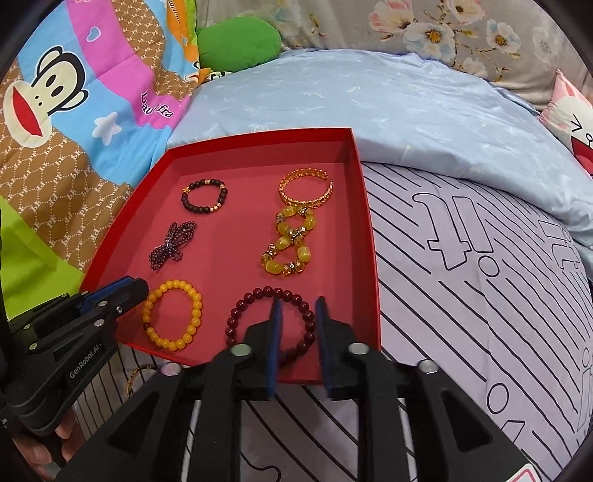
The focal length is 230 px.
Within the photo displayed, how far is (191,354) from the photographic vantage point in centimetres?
14.7

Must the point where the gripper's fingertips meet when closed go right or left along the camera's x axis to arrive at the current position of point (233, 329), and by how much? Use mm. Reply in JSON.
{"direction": "left", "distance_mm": 47}

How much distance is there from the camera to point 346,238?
194mm

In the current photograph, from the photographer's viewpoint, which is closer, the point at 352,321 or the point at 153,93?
the point at 352,321

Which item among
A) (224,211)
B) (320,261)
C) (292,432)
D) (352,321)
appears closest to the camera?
(292,432)

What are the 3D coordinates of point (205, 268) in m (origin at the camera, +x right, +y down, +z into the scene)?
(-0.081, 0.016, 0.193)

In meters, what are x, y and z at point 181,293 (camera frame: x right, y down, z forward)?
(-0.100, 0.038, 0.179)

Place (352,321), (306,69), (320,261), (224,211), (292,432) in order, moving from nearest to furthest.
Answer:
(292,432) < (352,321) < (320,261) < (224,211) < (306,69)

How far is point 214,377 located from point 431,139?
30.9 cm

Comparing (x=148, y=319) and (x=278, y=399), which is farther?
(x=148, y=319)

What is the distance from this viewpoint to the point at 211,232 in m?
0.218

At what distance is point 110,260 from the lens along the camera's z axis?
0.176 m

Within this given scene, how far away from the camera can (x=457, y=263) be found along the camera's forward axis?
0.166 m

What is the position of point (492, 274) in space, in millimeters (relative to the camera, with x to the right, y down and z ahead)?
(177, 23, 152)

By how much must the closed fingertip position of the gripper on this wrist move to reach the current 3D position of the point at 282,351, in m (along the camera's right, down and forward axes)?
(-0.011, 0.031, 0.014)

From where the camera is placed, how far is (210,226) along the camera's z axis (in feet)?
0.730

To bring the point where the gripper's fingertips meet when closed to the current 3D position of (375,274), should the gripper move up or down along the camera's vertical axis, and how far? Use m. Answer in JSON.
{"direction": "up", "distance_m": 0.023}

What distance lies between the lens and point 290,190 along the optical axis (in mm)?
239

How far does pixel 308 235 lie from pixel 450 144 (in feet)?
0.708

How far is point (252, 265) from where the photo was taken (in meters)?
0.190

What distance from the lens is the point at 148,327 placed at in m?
0.156

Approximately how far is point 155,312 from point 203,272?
0.193 ft

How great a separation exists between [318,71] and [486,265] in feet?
1.873

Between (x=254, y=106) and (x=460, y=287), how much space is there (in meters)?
0.375

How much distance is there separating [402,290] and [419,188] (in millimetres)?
131

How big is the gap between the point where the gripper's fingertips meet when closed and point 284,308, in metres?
0.036

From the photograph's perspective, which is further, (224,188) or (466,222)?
(224,188)
